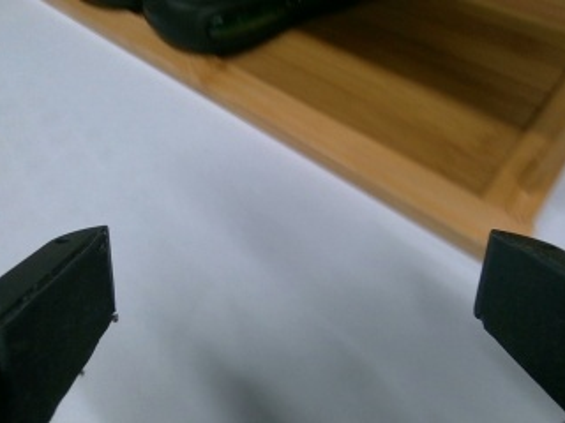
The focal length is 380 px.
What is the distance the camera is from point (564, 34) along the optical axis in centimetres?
22.7

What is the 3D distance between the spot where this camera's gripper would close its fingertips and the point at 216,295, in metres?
0.047

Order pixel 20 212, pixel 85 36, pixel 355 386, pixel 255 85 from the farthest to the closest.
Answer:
pixel 85 36, pixel 255 85, pixel 20 212, pixel 355 386

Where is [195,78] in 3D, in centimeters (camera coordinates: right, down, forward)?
(-4.7, -7.1, 20.2)

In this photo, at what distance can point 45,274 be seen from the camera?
0.210ft

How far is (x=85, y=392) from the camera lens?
12.6 centimetres

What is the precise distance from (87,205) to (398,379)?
144mm

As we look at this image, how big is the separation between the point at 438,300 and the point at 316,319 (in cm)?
4.5

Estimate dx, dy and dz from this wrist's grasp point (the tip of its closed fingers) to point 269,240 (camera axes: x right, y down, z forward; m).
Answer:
(-0.006, 0.003, 0.045)

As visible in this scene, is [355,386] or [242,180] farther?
[242,180]

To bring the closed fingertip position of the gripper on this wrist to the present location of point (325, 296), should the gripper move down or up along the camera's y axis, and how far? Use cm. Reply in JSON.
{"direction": "down", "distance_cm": 2.3}

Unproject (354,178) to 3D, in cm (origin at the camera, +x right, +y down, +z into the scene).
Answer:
(3.1, -1.4, 17.1)

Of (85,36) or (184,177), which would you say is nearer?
(184,177)

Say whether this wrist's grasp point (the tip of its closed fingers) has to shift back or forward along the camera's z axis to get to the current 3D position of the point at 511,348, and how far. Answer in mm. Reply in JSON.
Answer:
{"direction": "back", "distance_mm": 28}

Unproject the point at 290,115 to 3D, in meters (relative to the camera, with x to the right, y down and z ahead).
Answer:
(0.004, -0.047, 0.186)

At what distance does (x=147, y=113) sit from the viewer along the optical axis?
0.197m

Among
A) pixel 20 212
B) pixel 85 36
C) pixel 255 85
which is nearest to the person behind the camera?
pixel 20 212

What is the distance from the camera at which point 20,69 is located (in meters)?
0.219

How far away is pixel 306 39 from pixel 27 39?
7.06 inches

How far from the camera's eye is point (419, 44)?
0.222 meters

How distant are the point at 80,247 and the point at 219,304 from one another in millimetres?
76

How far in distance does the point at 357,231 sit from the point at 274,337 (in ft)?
0.179

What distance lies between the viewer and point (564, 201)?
167mm

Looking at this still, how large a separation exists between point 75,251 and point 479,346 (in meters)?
0.131

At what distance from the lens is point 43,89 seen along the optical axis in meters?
0.209

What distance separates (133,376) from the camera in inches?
5.07

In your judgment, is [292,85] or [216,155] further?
[292,85]
